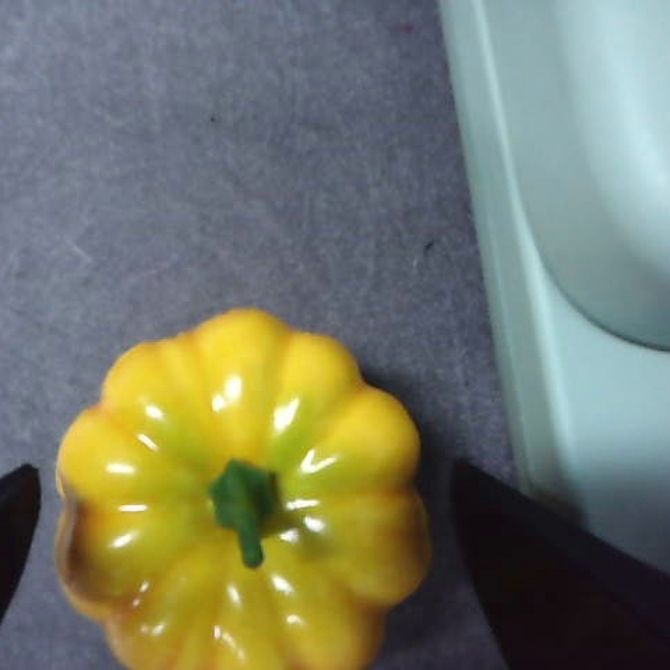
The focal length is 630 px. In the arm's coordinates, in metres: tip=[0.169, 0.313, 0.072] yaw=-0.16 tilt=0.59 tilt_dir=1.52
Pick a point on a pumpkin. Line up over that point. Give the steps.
Pumpkin: pixel (244, 497)
Where the gripper would land: (249, 484)
Error right in the picture ≈ 0.000 m
Error up in the picture ≈ -0.002 m
Picture right, in the arm's axes = (cos(yaw), sin(yaw)) = (cos(-0.16), sin(-0.16)) = (0.987, -0.159)
Picture up, in the arm's axes = (-sin(yaw), cos(yaw)) = (0.159, 0.987)
Move = error right · picture right + error up · picture up = 0.000 · (0.987, -0.159) + (-0.002) · (0.159, 0.987) = (0.000, -0.002) m
New position = tip + move = (0.169, 0.313) + (0.000, -0.002) = (0.169, 0.311) m
Length of the move = √(0.000² + (-0.002)²) = 0.002 m
Lined up before moving (within 0.02 m)? 0.002 < 0.02, so yes
